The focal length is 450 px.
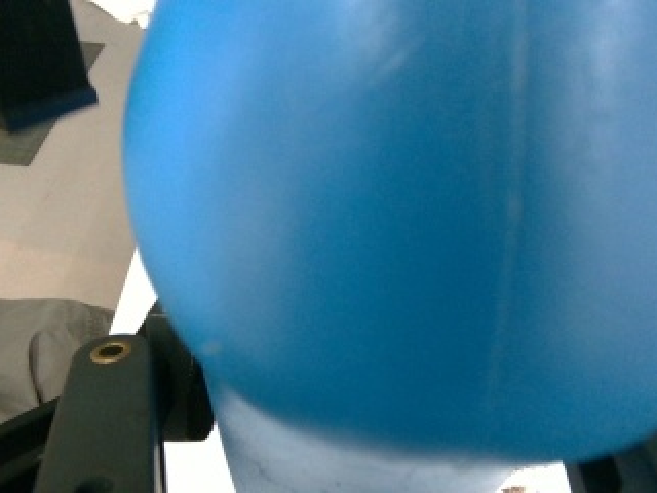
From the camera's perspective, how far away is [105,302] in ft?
3.328

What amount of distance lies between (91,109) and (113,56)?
284 mm

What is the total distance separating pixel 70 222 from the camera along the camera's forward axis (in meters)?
1.126

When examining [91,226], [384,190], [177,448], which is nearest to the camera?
[384,190]

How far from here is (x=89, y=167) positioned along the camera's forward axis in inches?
48.73

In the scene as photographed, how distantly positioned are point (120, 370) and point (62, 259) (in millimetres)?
1176

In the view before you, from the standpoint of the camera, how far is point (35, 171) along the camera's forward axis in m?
1.217

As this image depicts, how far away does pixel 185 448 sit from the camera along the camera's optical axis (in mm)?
239

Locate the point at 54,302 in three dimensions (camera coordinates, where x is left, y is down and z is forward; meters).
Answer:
(0.245, 0.050, 0.382)

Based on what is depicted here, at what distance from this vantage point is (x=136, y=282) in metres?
0.294

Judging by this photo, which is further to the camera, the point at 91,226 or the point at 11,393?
the point at 91,226

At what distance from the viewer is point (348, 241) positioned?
0.049 metres

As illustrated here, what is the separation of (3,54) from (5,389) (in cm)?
35.9

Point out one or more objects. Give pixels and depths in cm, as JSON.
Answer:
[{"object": "blue bottle", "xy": [440, 206], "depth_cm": 4.8}]

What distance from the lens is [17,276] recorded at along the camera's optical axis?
3.392ft

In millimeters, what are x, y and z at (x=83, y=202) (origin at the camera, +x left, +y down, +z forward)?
(664, -120, 1165)

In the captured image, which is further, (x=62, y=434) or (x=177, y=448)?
(x=177, y=448)

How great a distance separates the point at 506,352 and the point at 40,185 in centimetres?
141.3
